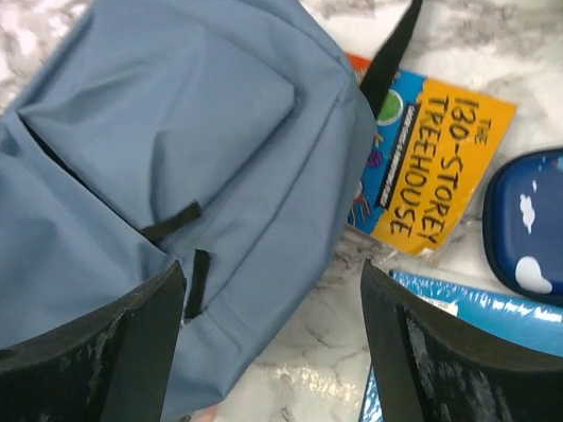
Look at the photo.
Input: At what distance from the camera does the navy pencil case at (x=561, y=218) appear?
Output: 25.3 centimetres
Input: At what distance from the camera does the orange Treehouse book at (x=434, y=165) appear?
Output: 30.4 centimetres
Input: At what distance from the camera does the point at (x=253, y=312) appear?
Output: 26.7 centimetres
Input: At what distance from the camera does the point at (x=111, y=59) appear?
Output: 35.9 centimetres
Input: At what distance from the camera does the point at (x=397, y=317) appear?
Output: 9.8 centimetres
